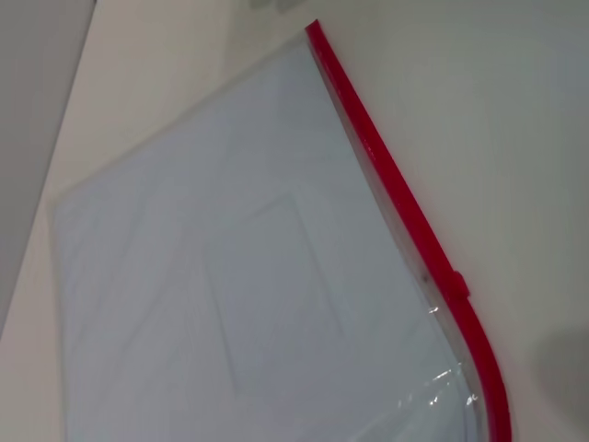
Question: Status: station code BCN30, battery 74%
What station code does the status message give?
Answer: BCN30

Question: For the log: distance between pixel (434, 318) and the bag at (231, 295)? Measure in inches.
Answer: 4 inches

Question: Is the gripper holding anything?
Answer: No gripper can be clearly seen in the photo, and nothing is seen being held.

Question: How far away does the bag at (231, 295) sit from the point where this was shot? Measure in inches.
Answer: 12 inches

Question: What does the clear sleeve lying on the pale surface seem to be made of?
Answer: It seems to be made of thin, see-through plastic.

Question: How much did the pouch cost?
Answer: I can't tell the price from the photo.

